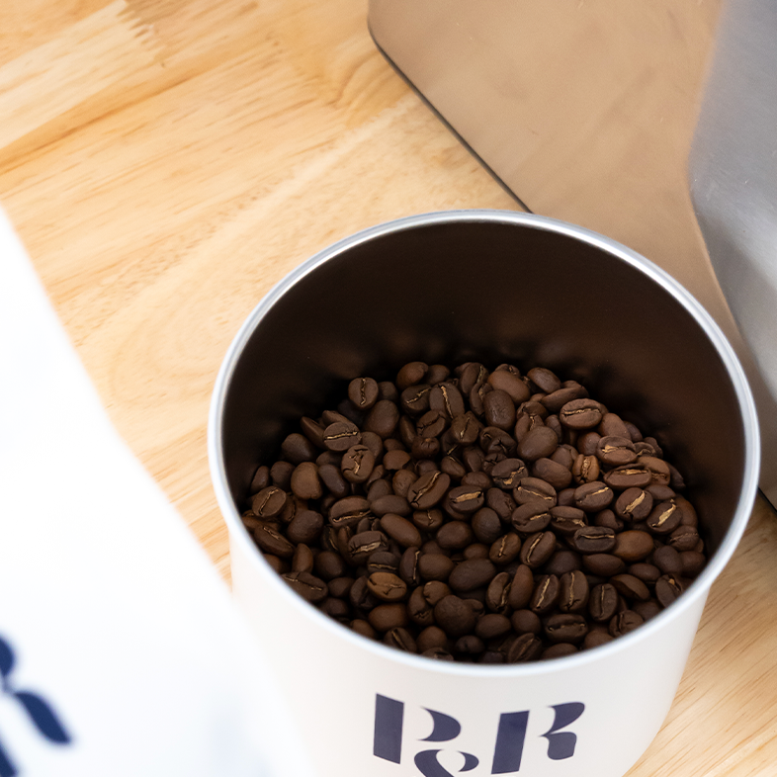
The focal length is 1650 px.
How far does the pile of coffee beans lie from the point of view of this shot in inches?
16.0 inches or so.

What is the longest dimension of the pile of coffee beans in inches?
That's around 4.4 inches.

